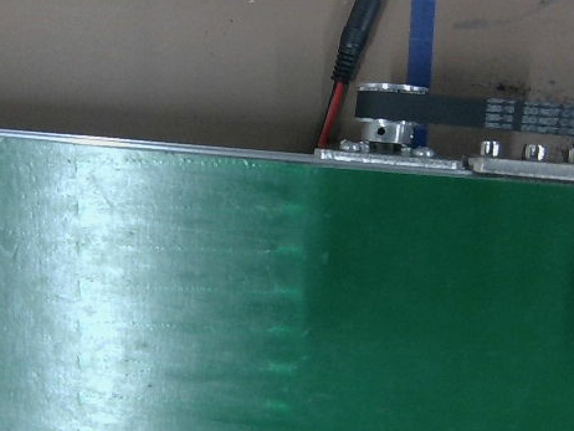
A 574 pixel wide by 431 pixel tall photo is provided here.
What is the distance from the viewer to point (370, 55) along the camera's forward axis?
0.248 m

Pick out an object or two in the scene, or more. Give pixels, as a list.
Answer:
- red-black cable [364, 26]

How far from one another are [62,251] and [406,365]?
130 millimetres

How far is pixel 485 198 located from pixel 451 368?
0.061 metres

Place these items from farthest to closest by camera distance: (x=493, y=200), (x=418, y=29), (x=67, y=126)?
(x=67, y=126) > (x=418, y=29) > (x=493, y=200)

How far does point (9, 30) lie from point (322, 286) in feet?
0.615

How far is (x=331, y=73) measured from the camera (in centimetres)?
25.1

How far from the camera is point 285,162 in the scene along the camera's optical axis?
0.193 metres

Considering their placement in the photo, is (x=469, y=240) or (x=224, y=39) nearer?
(x=469, y=240)

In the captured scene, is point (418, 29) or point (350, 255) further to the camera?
point (418, 29)

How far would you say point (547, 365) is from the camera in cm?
19.6

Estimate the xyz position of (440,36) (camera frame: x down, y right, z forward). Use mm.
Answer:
(-75, 64, 244)

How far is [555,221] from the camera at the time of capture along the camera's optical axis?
18.7cm

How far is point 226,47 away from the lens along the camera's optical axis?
25.4 centimetres

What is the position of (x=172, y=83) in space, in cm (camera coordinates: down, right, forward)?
(-5.9, -5.1, 25.9)

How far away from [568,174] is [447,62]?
0.278ft

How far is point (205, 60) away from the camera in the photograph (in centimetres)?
25.6

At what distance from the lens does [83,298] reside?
0.209 meters
